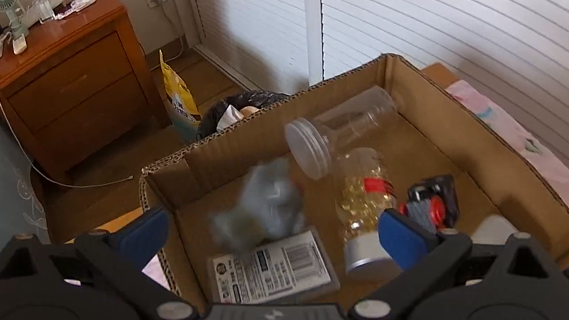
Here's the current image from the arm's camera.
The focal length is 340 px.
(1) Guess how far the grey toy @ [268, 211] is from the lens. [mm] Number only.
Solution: 236
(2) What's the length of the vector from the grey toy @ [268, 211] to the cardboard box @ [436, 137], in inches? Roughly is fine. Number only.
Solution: 7
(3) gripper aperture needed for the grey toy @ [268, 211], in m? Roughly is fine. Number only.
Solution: 0.05
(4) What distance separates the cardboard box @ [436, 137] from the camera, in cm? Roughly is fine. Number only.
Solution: 29
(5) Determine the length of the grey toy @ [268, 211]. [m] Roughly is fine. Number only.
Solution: 0.07
